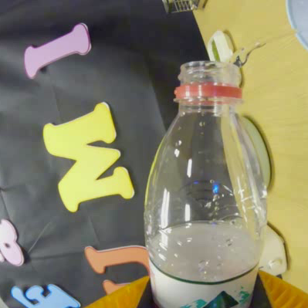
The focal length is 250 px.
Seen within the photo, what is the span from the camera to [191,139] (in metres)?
0.097

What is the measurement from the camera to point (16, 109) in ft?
2.690

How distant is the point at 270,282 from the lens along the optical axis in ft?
0.334

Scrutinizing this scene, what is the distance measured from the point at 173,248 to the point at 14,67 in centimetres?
101.4

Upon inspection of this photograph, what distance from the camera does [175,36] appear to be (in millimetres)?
727

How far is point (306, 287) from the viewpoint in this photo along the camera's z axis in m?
0.332

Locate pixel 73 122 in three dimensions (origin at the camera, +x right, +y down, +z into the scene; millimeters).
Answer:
(-264, -119, 787)

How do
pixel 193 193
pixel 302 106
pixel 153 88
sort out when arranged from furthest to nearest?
pixel 153 88 → pixel 302 106 → pixel 193 193

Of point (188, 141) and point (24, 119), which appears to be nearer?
point (188, 141)

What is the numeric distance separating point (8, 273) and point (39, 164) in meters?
0.599

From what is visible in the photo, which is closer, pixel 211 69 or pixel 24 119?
pixel 211 69

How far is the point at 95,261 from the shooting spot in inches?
31.33

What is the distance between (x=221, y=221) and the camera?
9.2 centimetres

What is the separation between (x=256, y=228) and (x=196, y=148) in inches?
1.82

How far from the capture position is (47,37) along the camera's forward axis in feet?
2.618

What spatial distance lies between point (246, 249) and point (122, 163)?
2.241ft

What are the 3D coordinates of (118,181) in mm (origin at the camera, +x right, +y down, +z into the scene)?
(-111, 96, 770)
